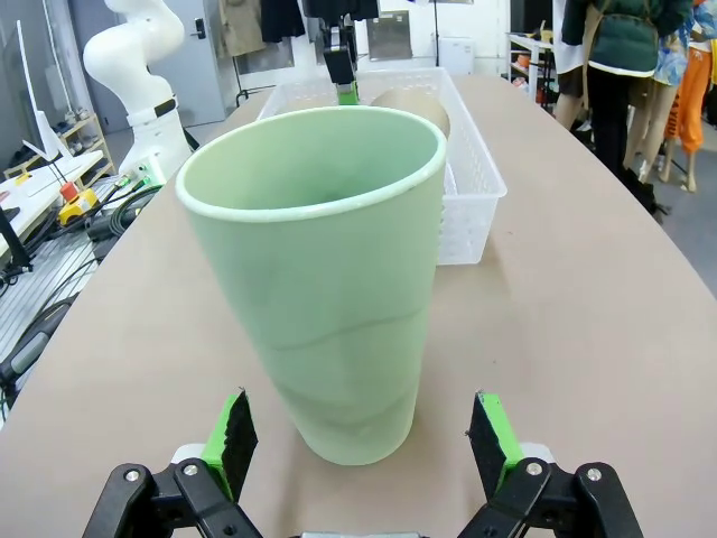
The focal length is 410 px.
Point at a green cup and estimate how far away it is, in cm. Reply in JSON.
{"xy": [319, 281], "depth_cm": 10.4}
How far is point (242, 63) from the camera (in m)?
3.50
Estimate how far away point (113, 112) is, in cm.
382.7
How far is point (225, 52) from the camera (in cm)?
325.8
